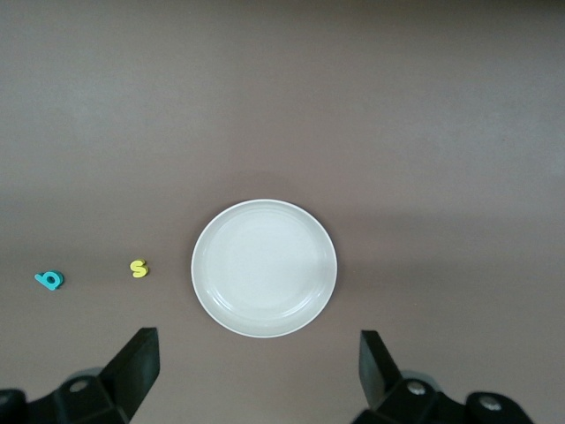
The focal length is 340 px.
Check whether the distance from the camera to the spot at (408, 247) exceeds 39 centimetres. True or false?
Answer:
True
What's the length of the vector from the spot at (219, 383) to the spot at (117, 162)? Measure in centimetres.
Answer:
35.7 centimetres
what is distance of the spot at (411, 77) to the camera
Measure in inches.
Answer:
17.8 inches
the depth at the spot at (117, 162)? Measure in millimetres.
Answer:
456 millimetres
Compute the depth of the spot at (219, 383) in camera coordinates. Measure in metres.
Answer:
0.519 metres
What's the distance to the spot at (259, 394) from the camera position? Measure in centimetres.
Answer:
52.5 centimetres
